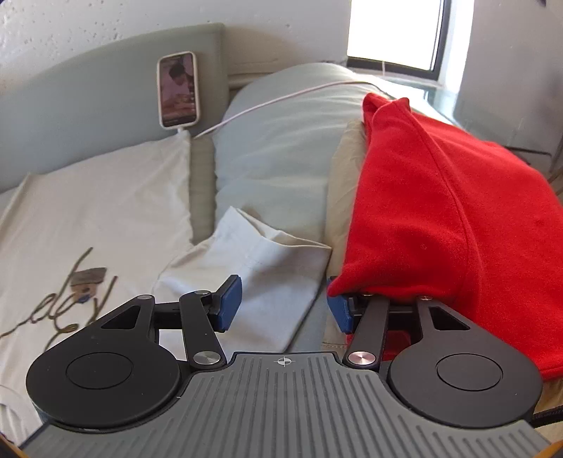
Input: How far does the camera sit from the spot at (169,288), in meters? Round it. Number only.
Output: 0.20
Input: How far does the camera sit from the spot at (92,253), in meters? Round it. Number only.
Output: 0.24
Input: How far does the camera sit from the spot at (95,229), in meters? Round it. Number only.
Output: 0.27
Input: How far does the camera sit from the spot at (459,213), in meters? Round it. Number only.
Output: 0.12
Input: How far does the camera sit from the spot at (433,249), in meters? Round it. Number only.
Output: 0.11
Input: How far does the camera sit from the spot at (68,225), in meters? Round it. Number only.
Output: 0.28
